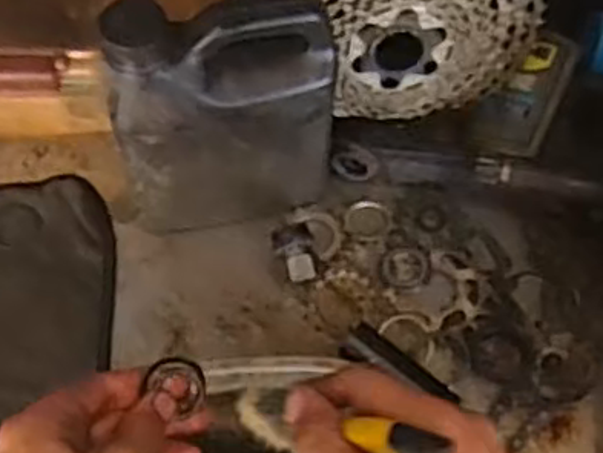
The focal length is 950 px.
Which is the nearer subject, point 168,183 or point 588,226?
point 168,183

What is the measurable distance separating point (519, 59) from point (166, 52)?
26.1 centimetres

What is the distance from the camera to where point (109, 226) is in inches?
25.44

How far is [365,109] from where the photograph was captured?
0.64 m

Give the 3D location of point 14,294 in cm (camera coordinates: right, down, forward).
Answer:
(-18.4, 4.3, 61.6)

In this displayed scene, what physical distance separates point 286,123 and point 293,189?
7.8cm

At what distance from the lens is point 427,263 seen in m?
0.63

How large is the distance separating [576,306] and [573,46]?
0.592ft

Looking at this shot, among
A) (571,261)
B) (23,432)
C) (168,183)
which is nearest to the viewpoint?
(23,432)

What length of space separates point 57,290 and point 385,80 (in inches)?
9.92

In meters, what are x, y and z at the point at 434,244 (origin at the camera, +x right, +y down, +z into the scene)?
(0.091, 0.013, 0.644)

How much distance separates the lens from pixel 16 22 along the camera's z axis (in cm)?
59.2

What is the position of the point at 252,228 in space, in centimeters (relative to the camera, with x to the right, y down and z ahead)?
(-3.4, 0.1, 65.1)

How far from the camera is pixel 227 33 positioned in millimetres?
497

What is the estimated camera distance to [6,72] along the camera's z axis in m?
0.55

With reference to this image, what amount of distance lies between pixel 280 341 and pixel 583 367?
7.63 inches

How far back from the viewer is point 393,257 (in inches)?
24.98

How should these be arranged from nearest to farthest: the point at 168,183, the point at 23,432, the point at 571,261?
the point at 23,432 < the point at 168,183 < the point at 571,261

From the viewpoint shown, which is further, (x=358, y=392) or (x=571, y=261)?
(x=571, y=261)

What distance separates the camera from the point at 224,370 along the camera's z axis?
57.8 centimetres

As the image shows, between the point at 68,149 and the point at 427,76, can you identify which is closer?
the point at 427,76

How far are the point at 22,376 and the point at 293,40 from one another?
0.27 m

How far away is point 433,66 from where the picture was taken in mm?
605
